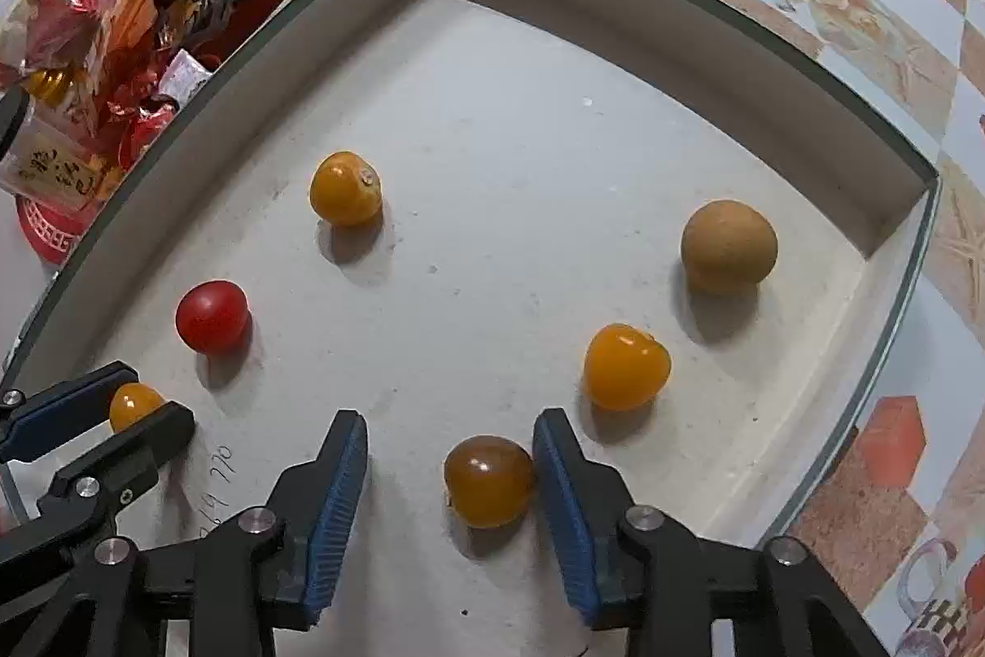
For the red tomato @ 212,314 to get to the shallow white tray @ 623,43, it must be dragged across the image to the right.
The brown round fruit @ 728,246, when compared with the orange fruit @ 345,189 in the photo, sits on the right.
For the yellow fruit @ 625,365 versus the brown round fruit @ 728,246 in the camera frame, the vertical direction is down.
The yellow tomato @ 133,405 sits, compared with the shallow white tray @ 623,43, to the left in the photo.
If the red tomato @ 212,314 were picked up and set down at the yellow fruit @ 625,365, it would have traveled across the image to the right.
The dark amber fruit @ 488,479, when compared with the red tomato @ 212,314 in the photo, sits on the right.
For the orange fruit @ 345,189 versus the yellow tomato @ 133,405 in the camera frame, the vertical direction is up.
